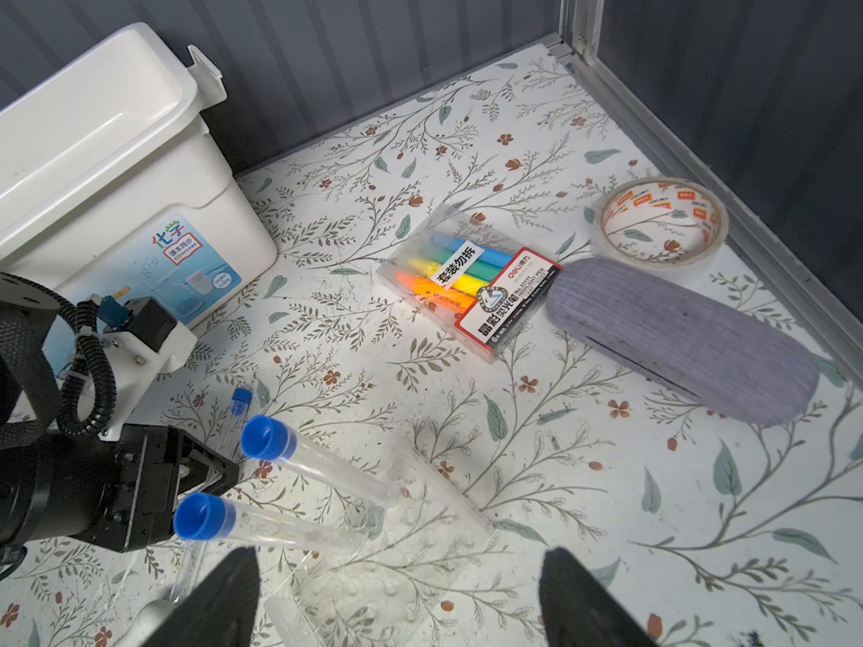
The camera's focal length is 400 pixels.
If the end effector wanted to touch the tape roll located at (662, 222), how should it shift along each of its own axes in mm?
It needs 225 millimeters right, 24 millimeters up and 276 millimeters forward.
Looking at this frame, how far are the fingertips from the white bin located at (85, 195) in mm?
Looks like 322 millimeters.
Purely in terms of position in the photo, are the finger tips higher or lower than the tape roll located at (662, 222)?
In the photo, the finger tips appear lower than the tape roll located at (662, 222).
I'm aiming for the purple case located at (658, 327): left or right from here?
Pretty sure it's right.
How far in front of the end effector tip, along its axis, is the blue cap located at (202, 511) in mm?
Approximately 44 millimeters.
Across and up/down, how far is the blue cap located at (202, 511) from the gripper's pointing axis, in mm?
The alignment correction needed for the blue cap located at (202, 511) in gripper coordinates is 71 millimeters left and 30 millimeters down.
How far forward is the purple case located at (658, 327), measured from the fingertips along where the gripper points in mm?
That'd be 171 millimeters.
